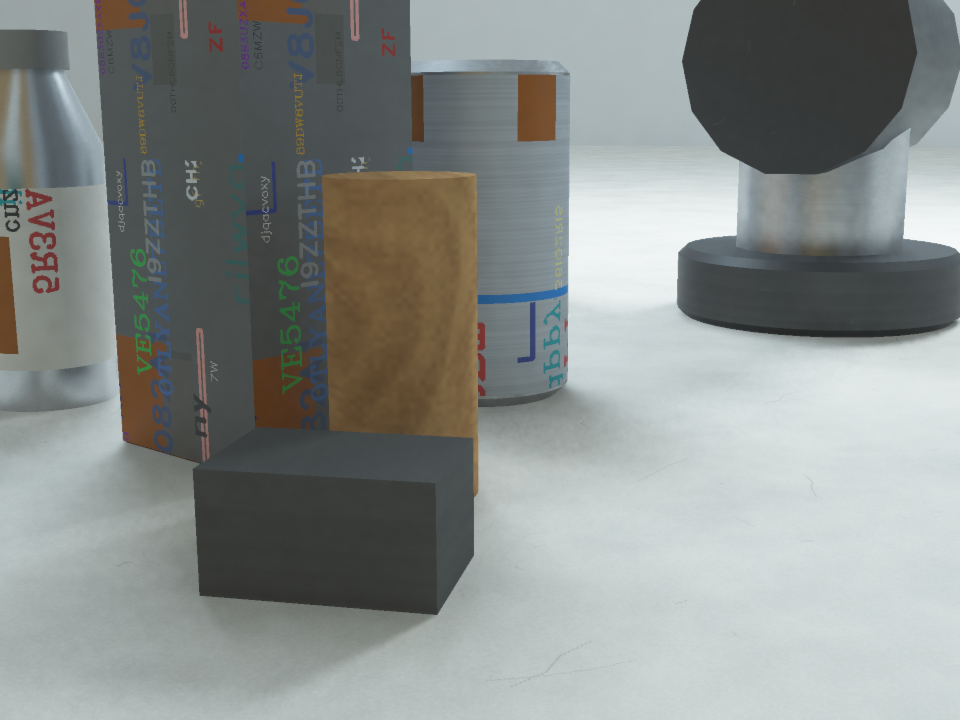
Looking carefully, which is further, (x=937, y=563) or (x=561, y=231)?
(x=561, y=231)

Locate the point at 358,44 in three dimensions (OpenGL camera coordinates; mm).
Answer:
(-36, 94, -370)

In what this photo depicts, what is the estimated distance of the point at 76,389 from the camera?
0.450m

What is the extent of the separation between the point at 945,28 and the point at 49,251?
43.6cm

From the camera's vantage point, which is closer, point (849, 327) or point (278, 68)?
point (278, 68)

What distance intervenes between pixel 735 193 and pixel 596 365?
1.057 meters

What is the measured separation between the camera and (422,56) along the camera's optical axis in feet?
11.649

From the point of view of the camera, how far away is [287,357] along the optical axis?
364 millimetres

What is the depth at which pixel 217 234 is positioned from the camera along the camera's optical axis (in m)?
0.355

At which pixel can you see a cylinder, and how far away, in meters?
(402, 303), 0.320 meters

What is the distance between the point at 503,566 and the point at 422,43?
3390 millimetres

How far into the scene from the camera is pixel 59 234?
17.22 inches

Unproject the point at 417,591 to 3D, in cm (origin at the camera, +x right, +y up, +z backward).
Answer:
(-1.3, -4.9, -26.5)

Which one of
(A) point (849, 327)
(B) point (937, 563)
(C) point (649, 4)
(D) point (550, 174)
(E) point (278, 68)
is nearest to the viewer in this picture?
(B) point (937, 563)

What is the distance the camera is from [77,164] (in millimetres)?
439

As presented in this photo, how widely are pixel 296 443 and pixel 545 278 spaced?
0.573ft

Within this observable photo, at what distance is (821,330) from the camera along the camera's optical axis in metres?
0.576

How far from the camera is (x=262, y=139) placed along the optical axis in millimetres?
347
